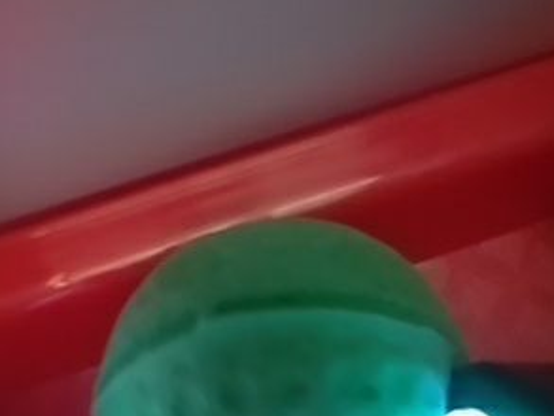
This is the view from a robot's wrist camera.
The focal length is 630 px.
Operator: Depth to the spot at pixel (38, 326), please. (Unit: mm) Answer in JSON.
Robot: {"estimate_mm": 81}
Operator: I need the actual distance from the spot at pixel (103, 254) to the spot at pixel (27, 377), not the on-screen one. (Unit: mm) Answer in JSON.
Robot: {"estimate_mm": 25}
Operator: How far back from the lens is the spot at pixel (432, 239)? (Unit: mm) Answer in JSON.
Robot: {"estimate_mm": 95}
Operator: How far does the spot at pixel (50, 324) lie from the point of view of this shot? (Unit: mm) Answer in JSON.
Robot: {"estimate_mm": 82}
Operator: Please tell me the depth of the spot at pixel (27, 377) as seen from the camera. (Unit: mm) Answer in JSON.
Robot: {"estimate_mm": 88}
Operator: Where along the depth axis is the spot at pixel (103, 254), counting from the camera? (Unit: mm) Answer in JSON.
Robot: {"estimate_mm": 80}
